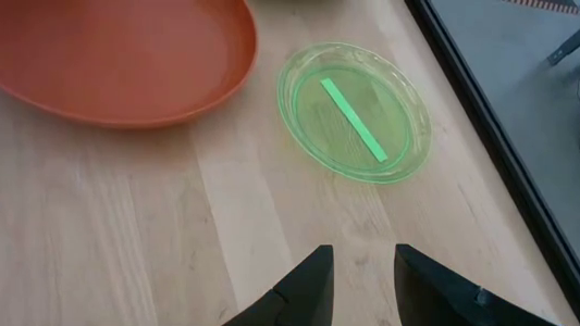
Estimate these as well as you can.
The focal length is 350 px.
Fingertips: closer than 10 centimeters to the small lime plate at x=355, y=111?
Answer: nope
